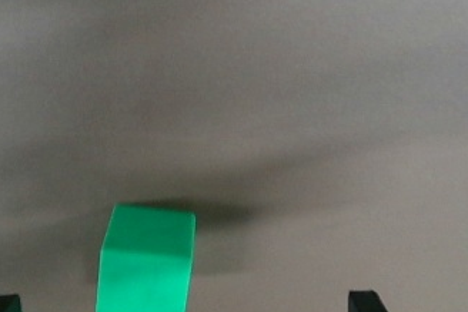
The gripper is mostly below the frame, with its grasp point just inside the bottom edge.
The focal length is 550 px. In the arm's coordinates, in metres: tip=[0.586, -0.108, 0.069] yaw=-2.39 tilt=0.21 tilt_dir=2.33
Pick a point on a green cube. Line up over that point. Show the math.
Green cube: at (149, 248)
Spot straight below the gripper: (196, 175)
Error right in the image ≈ -0.019 m
Error up in the image ≈ -0.020 m
Image right, in the arm's axes = (cos(yaw), sin(yaw)) = (cos(-2.39), sin(-2.39)) = (-0.731, -0.683)
Image up, in the arm's axes = (-sin(yaw), cos(yaw)) = (0.683, -0.731)
Move = error right × image right + error up × image up = -0.019 × (-0.731, -0.683) + (-0.020) × (0.683, -0.731) = (0.000, 0.028) m
Goal = tip + move = (0.586, -0.108) + (0.000, 0.028) = (0.586, -0.080) m
Distance to move = √(0.000² + 0.028²) = 0.028 m
Lined up before the move (within 0.02 m)? 0.028 ≥ 0.02, so no
